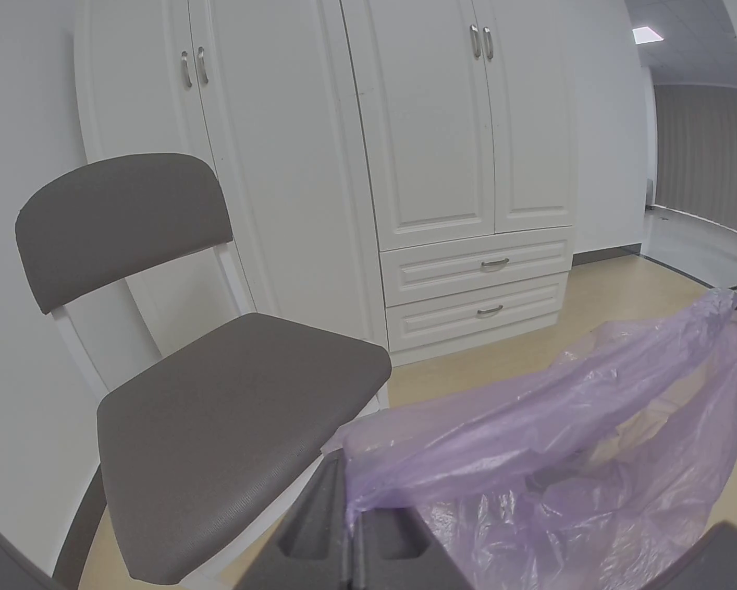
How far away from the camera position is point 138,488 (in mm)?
174

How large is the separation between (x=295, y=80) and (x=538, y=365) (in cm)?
117.2

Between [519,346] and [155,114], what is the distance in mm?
1433

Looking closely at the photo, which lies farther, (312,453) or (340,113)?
(340,113)

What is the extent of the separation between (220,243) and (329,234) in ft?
1.04

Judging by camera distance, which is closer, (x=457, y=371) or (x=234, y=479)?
(x=234, y=479)

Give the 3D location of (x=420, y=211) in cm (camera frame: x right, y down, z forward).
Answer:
(15.3, -24.6, 77.8)

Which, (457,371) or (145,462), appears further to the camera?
(457,371)

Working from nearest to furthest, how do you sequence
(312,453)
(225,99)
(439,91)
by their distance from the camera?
1. (312,453)
2. (225,99)
3. (439,91)

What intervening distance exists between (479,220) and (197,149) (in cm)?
84.3

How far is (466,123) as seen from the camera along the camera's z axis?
0.70 meters

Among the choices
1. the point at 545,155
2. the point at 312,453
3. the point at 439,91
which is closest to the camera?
the point at 312,453

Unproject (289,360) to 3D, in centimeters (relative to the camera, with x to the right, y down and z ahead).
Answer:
(-11.2, 9.3, 36.7)

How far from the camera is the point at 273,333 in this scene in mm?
446

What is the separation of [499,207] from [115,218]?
0.98 m

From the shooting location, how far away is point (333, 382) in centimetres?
31.8

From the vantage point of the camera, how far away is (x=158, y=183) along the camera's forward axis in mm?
381

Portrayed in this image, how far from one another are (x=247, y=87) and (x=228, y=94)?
0.05 meters

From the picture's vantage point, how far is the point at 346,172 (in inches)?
27.37

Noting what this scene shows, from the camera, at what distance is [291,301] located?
2.637 ft

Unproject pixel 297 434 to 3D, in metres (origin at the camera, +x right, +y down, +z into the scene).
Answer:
(-0.071, 0.141, 0.247)

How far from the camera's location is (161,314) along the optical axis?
0.72m

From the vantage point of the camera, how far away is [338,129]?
2.124 feet
